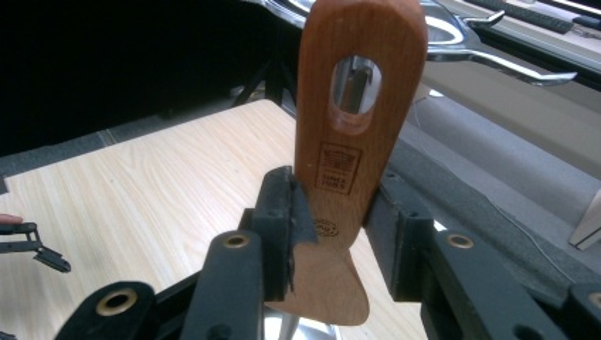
Judging by eye, pixel (192, 46) is 1246 mm from the camera.
The distance from the camera to pixel (594, 230) is 1363 mm.
The actual distance between pixel (367, 265) and pixel (70, 201) is close to 492 mm.
The actual distance between pixel (594, 230) and pixel (451, 272) is close to 1848 mm.
The camera is separated from pixel (427, 116) by 2091 mm.
The camera is separated from pixel (70, 201) by 498 mm.
Pixel (367, 265) sits 483 mm from the camera.
The range from the camera to pixel (451, 272) is 60 mm.
